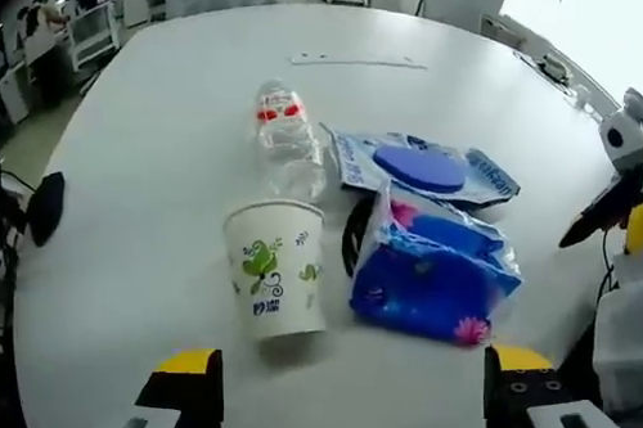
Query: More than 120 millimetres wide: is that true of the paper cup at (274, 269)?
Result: No
